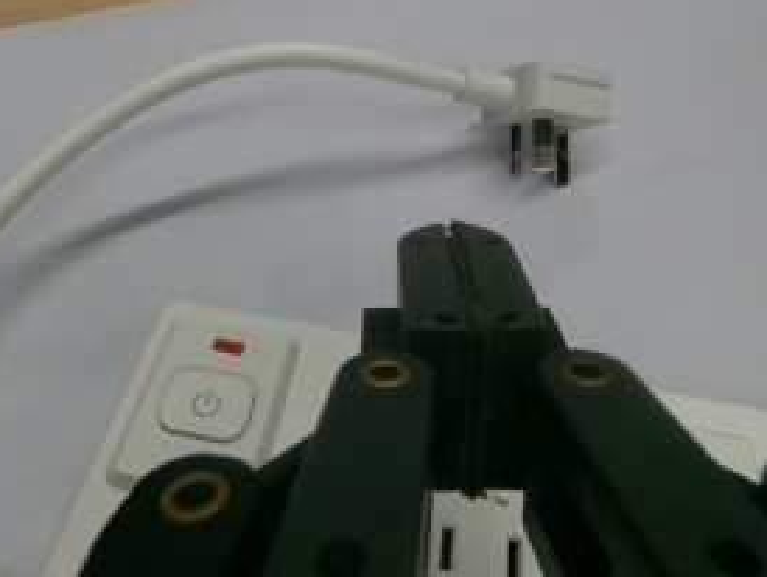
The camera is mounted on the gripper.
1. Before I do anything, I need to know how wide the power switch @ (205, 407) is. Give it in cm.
about 1.8 cm
